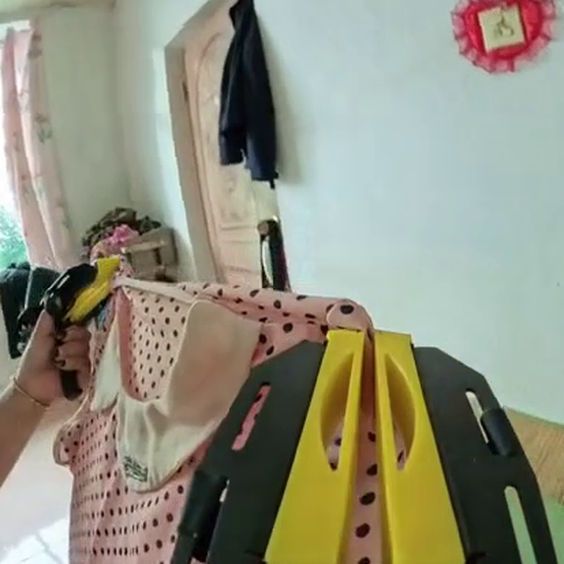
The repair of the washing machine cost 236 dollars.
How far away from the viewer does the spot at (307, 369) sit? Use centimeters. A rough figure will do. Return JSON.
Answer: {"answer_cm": 10}
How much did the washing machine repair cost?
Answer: The repair cost 236 dollars.
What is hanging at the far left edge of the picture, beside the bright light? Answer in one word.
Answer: Curtain
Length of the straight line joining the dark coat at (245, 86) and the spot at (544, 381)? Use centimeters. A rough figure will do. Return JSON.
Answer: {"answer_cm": 145}
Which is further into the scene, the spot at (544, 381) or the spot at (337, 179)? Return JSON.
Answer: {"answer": "spot at (337, 179)"}
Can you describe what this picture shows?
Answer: Two yellow and black grippers, one of them held by a hand, are holding up a piece of clothing in a room with pale walls.
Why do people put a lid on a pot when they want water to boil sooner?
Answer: A lid keeps the heat in, so the water warms up faster.
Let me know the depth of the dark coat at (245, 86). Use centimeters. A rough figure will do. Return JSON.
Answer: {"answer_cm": 143}
